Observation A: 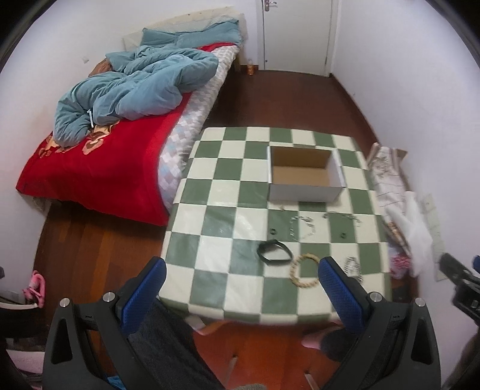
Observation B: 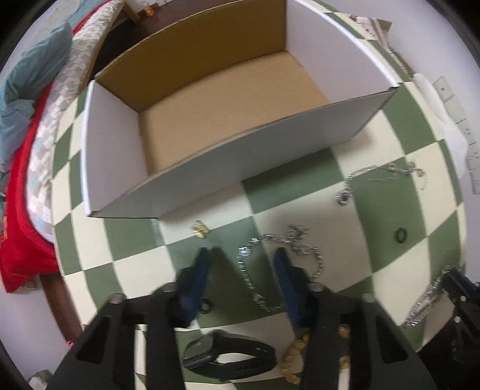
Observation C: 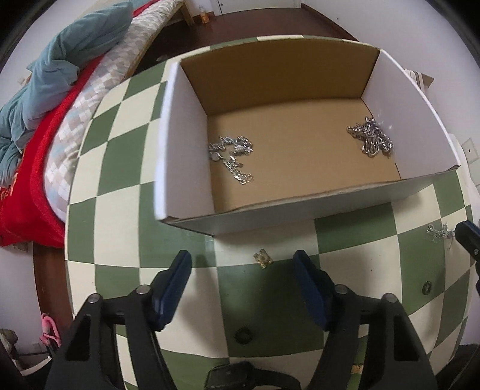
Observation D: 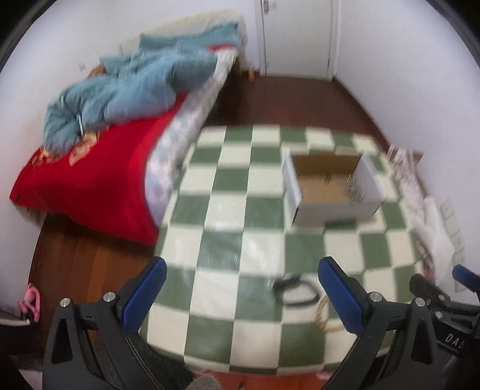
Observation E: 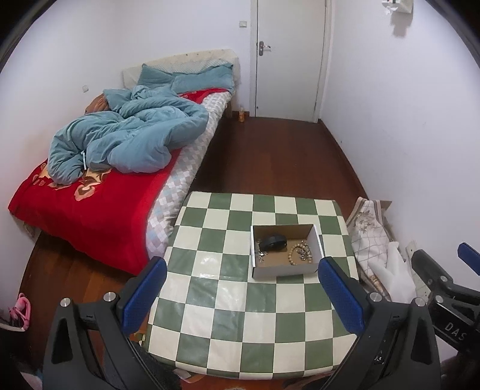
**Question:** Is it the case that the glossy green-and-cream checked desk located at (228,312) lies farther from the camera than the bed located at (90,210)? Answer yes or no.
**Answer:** No.

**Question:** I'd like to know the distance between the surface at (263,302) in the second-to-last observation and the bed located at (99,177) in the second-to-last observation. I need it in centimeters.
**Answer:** 52.5

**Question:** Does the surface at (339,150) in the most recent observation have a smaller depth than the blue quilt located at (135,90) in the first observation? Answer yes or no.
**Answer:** No.

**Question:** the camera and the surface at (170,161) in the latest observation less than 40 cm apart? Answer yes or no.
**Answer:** No.

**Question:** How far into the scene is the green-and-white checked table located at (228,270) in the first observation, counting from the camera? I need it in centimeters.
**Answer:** 37.6

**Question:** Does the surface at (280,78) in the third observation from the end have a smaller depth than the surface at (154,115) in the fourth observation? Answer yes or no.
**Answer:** Yes.

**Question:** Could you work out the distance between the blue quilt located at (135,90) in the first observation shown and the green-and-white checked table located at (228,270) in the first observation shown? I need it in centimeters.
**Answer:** 73.3

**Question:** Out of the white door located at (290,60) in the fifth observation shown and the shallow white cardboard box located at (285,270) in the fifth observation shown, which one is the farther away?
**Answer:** white door

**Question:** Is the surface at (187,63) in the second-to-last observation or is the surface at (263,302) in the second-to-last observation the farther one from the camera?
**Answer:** surface at (187,63) in the second-to-last observation

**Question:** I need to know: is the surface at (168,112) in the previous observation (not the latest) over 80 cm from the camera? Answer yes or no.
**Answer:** No.

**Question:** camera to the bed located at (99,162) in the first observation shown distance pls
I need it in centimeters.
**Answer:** 52.5

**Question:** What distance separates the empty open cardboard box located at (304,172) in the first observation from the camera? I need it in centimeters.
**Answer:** 49.1

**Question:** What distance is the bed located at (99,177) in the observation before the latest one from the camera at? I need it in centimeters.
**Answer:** 41.1

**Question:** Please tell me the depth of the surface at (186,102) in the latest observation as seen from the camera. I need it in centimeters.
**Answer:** 88.8

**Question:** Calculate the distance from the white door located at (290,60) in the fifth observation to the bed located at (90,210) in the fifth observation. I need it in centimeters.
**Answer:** 238.1

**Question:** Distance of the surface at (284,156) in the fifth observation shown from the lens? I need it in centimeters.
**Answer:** 164.7

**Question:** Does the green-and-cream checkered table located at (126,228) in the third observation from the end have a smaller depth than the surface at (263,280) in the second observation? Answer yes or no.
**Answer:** No.

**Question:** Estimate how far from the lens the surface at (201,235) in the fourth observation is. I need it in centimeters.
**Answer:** 33.8

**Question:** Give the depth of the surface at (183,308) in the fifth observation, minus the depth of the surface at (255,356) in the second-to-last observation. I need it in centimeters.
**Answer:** 18.3

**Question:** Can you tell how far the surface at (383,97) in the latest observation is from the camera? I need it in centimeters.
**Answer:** 84.3

